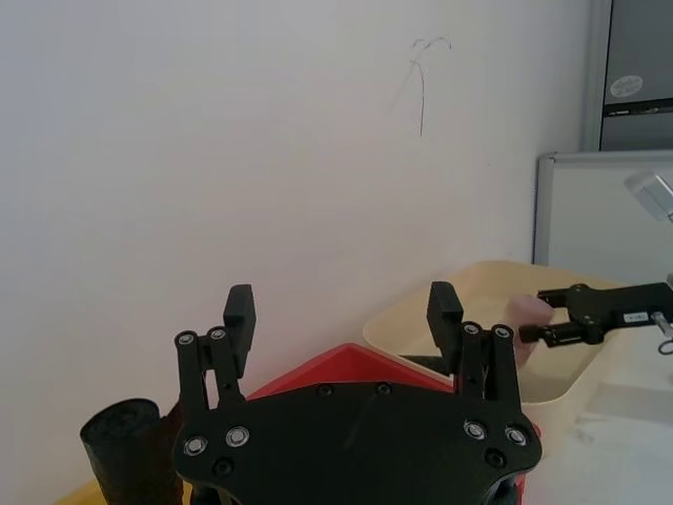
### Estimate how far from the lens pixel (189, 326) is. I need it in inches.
16.8 in

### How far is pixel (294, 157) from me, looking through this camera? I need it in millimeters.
491 mm

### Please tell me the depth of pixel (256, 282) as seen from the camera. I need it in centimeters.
48.2 cm

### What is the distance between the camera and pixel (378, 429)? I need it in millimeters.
117 mm

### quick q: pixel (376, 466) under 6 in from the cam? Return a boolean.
true

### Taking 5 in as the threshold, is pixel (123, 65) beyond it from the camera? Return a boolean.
true

